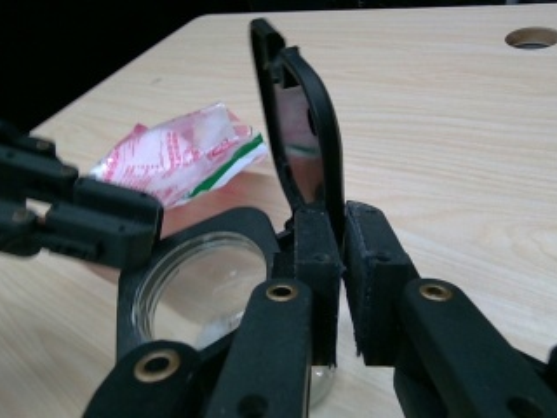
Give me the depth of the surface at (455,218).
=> Around 9.6 inches
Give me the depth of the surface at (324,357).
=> Around 3.0 inches
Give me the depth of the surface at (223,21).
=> Around 25.1 inches
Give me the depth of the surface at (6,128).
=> Around 7.2 inches
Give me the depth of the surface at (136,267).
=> Around 6.8 inches
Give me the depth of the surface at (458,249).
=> Around 8.9 inches
